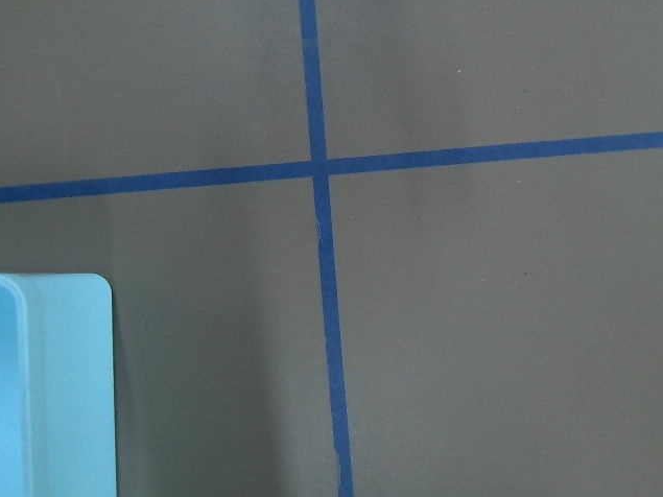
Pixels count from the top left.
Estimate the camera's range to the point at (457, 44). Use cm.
Roughly 31.2 cm
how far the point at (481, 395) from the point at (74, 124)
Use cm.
Roughly 32.0 cm
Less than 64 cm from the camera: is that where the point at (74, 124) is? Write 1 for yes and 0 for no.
1
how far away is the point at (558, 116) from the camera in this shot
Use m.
Roughly 0.313 m
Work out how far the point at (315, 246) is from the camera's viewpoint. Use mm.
Roughly 315 mm
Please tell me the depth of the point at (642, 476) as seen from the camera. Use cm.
Roughly 32.0 cm
